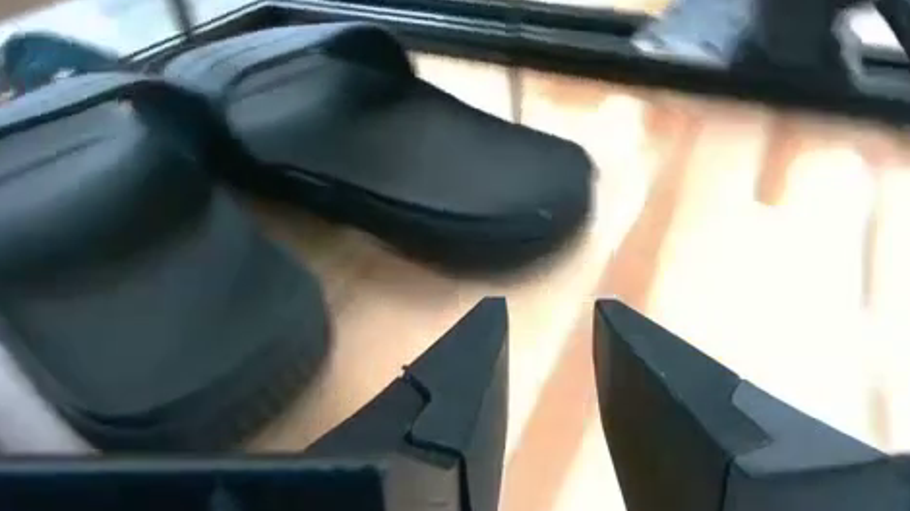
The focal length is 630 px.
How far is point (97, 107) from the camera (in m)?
0.269
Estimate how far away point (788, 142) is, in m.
0.320
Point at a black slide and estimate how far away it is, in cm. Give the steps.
Position in the image: (151, 308)
Edges: (7, 345), (225, 191)
Size in the image = sqrt((225 - 7)^2 + (345 - 191)^2) = 267 px
True size: about 9.4 cm
Distance from the camera = focal length * true size / size in the image = 630 * 9.4 / 267 = 22.2 cm
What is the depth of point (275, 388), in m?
0.192
